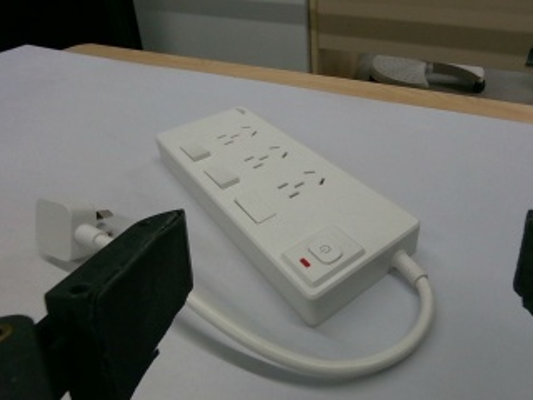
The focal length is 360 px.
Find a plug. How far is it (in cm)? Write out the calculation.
Location: (70, 237)
Edge pixels: (70, 261), (75, 203)
Apparent size = √((75 - 70)² + (261 - 203)²) = 58 px
Actual size ≈ 3.5 cm
Distance from the camera = focal length × actual size / apparent size = 360 × 3.5 / 58 = 21.7 cm
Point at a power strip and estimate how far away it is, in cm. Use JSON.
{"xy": [315, 229], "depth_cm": 21.0}
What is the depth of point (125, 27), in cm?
133.7
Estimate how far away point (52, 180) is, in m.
0.294
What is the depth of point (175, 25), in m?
1.636
